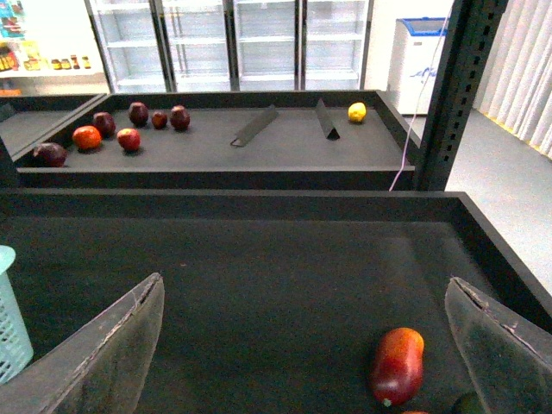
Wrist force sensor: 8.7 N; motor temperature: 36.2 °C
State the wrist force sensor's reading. 8.7 N
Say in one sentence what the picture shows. The picture shows a robot gripper's view of a mostly empty black display counter with a few red, orange-red and yellow fruits on it.
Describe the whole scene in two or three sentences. A black display counter fills most of the view, with a shiny red fruit near the front right and several dark red, orange-red and yellow fruits on the raised section behind. Part of a pale green container shows at the left edge, and gripper fingers reach in from both sides. In the background are empty white shelves, a white cabinet with a blue edge and a colourful picture at the upper left.
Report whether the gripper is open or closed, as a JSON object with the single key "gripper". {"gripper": "open"}
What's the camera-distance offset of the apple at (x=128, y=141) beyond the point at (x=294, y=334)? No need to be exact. 58 centimeters.
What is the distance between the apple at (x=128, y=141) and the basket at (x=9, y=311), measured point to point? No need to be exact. 79 centimeters.
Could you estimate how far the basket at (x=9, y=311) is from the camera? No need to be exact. 45 centimeters.
